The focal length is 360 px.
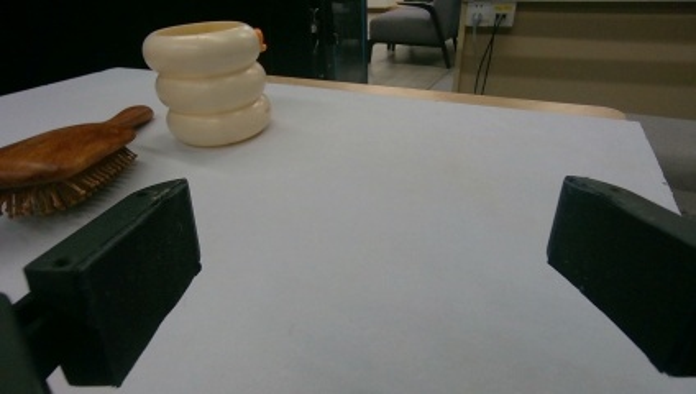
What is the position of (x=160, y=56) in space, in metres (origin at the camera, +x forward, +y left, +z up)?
(0.298, 0.157, 0.118)

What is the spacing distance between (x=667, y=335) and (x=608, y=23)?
154.8 centimetres

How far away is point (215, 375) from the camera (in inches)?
5.94

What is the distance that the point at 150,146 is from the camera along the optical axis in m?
0.351

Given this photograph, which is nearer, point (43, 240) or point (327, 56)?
point (43, 240)

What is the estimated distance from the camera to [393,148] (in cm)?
32.3

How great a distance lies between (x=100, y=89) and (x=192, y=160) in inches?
13.60

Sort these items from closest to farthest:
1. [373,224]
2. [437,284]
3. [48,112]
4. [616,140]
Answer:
[437,284]
[373,224]
[616,140]
[48,112]

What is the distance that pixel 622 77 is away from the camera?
1.258 metres

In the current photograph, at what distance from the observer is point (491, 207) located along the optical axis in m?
0.240

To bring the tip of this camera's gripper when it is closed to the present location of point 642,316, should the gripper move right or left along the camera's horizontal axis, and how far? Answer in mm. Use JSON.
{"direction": "right", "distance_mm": 48}

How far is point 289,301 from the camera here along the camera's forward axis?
182 mm

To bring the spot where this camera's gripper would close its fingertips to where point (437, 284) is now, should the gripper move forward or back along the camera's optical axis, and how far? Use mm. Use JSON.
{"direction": "forward", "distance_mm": 73}

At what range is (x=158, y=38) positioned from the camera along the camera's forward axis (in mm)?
299

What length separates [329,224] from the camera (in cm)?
23.5

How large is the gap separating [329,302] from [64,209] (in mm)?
223

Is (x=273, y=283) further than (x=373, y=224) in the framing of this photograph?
No

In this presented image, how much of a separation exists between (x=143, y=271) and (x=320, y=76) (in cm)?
177.2

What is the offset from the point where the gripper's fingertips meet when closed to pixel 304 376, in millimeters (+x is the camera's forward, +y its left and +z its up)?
(36, 27, -69)

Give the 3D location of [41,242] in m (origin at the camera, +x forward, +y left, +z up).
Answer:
(0.233, 0.201, -0.030)

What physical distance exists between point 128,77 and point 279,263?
55.6 cm

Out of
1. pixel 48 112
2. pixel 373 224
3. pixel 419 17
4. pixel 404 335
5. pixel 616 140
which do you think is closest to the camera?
pixel 404 335

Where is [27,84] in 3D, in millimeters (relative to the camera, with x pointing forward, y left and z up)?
(1056, 954, 334)

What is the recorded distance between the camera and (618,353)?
0.147 m

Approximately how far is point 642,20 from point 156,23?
1693mm

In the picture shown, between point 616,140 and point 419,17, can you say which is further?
point 419,17

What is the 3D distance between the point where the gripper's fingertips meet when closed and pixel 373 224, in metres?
0.121
